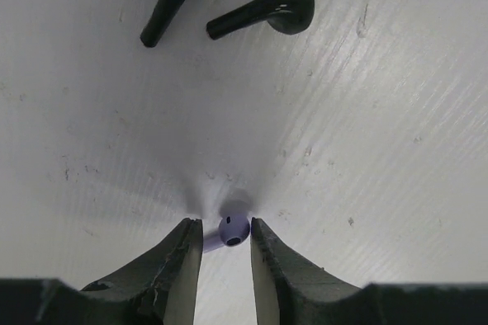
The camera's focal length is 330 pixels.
### how much to nudge the hand left or right for the lavender earbud seen at (234, 228)
[meters] Just the number. Count right as positive.
0.004

